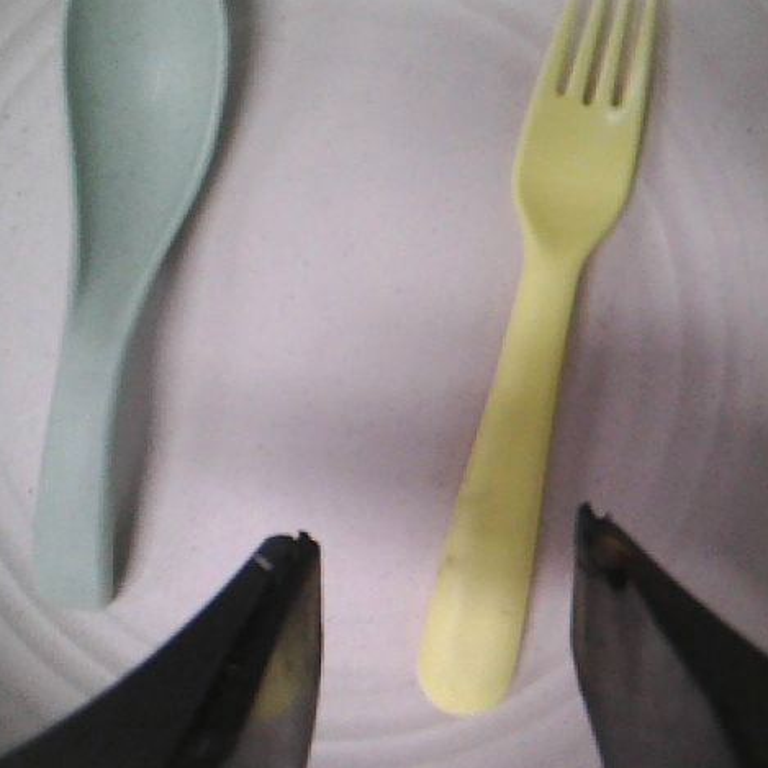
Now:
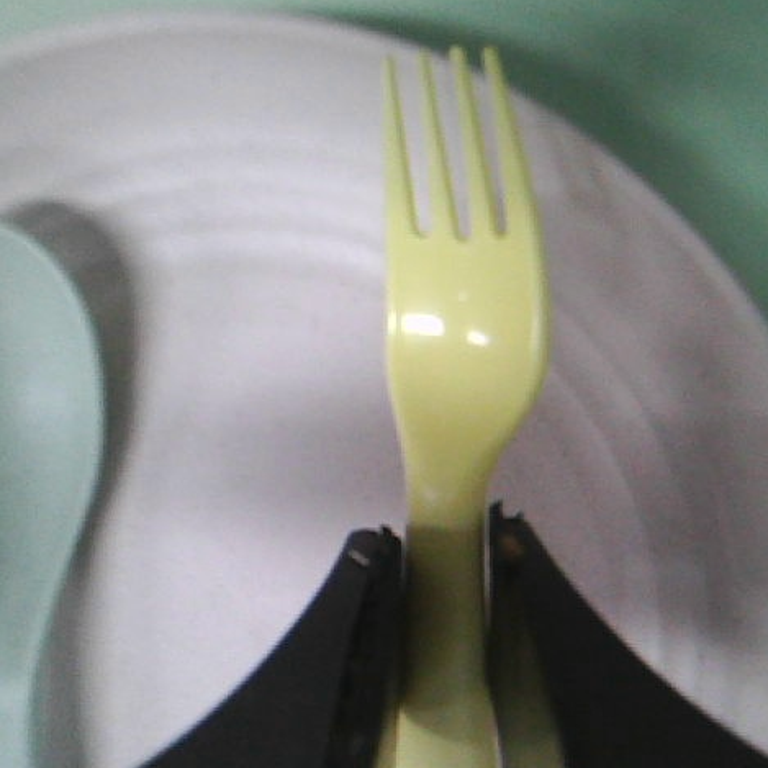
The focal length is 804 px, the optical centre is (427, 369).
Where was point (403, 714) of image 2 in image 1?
moved
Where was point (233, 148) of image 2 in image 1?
out of view
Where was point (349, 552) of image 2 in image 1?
on the gripper
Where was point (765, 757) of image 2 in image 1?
on the gripper
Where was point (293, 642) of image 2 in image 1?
on the gripper
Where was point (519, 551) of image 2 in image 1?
on the gripper
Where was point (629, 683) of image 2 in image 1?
on the gripper
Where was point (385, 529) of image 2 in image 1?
on the gripper
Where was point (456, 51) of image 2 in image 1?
out of view
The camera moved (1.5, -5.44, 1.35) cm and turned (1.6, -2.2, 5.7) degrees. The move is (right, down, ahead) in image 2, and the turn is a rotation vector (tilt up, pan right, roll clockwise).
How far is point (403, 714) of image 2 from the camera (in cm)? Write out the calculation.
Same point in image 1: it moved, so can't triangulate
Depth by eye ≈ 10.6 cm
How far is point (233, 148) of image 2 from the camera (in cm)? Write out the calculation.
Same point in image 1: out of view, so can't triangulate
Depth by eye ≈ 16.3 cm
